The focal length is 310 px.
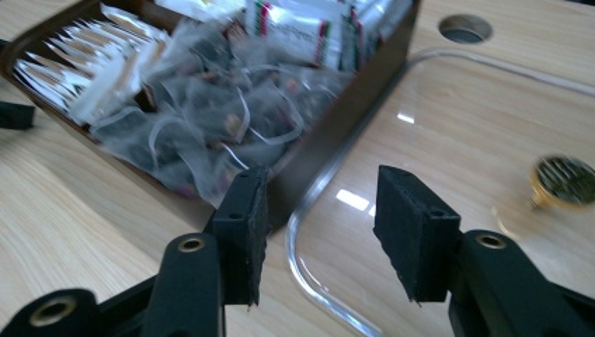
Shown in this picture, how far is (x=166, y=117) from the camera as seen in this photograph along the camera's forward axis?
17.6 centimetres

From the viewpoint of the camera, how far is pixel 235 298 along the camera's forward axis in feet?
0.245

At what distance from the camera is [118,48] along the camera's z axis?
0.781 feet

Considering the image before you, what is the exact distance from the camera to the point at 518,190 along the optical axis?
201mm

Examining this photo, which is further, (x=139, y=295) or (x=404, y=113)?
(x=404, y=113)

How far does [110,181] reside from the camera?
234 mm

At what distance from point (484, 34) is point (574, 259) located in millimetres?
219

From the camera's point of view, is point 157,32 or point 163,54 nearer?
point 163,54

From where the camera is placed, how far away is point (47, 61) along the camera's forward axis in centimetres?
23.9

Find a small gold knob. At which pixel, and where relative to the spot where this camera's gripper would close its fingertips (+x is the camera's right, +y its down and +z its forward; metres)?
(566, 181), offset (0.138, 0.001, 0.052)

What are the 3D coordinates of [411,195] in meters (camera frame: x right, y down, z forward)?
(0.030, 0.007, 0.079)

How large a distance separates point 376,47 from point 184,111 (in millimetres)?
133

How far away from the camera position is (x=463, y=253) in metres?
0.066

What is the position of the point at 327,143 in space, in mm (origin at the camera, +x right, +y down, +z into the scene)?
(20, -16, 196)

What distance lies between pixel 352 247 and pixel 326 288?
3.0 cm

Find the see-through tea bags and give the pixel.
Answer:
[211,120]

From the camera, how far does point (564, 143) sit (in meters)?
0.217

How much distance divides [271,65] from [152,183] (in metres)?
0.105
